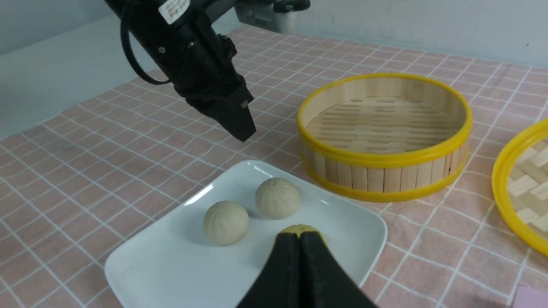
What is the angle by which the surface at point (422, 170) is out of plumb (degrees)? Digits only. 1
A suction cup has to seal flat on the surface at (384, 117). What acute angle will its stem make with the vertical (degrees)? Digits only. 2
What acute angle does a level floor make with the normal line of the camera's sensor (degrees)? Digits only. 34
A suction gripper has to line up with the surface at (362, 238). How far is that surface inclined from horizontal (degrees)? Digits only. 25
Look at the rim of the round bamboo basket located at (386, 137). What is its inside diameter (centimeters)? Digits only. 21.3
